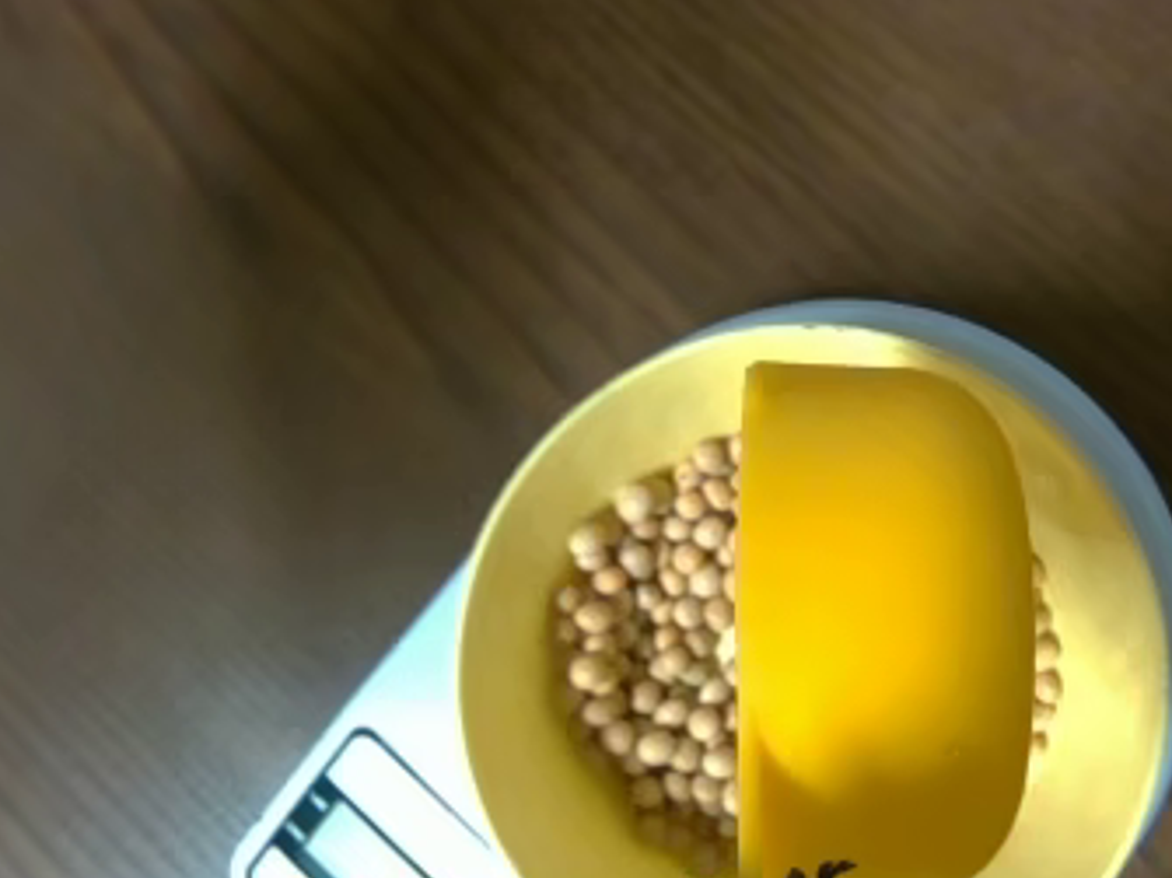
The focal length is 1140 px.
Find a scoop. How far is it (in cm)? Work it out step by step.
Pixel: (886, 526)
Edge pixels: (739, 647), (1030, 647)
Apparent size = 1030 - 739 = 291 px
True size ≈ 3.1 cm
Distance from the camera = focal length * true size / apparent size = 1140 * 3.1 / 291 = 12.1 cm
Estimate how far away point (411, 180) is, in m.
0.28
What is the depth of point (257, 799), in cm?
29.4
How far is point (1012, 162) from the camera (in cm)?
26.2
